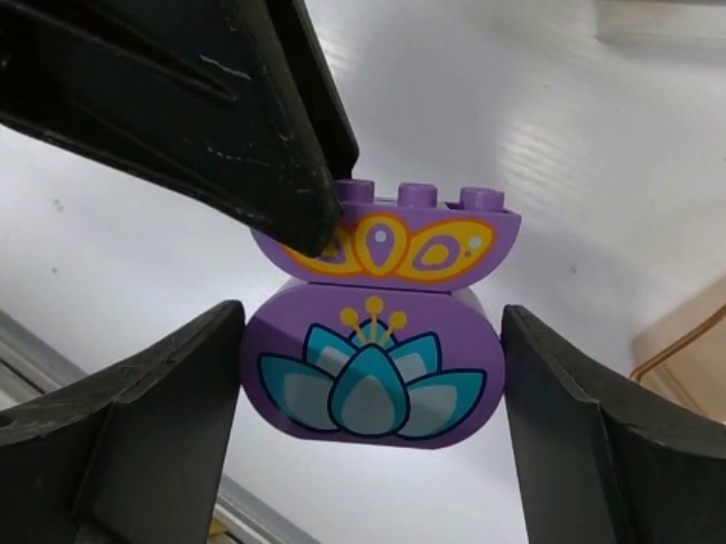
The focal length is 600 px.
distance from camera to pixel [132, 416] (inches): 3.5
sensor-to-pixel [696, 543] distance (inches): 2.2
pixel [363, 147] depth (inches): 12.0
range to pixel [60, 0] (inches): 4.3
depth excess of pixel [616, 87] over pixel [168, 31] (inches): 5.9
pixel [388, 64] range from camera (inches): 11.6
